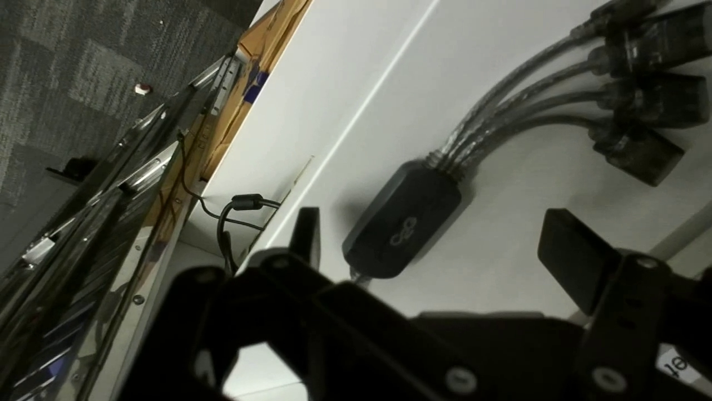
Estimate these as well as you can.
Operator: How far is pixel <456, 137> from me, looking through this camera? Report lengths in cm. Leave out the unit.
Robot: 15.4
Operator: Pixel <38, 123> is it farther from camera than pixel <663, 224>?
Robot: yes
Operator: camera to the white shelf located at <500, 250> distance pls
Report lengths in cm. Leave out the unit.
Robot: 19.0
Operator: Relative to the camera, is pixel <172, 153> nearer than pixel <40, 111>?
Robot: yes
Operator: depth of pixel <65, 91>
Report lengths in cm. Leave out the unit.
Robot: 135.9
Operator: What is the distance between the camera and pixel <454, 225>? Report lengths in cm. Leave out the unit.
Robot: 17.9
